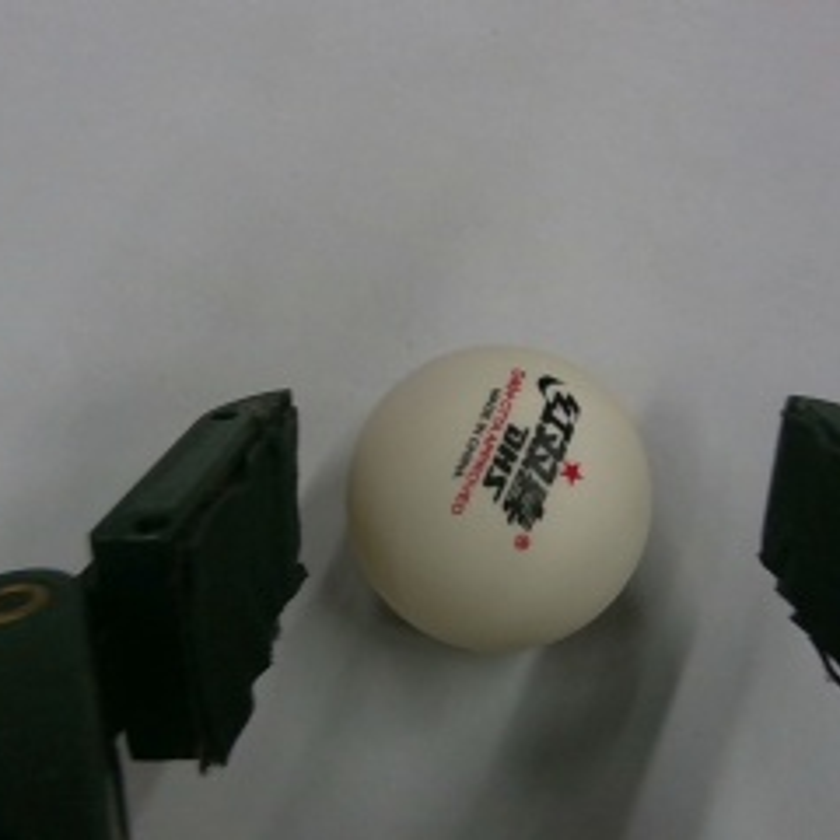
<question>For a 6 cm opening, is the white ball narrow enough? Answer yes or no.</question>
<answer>Yes</answer>
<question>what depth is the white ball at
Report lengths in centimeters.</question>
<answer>8.2</answer>
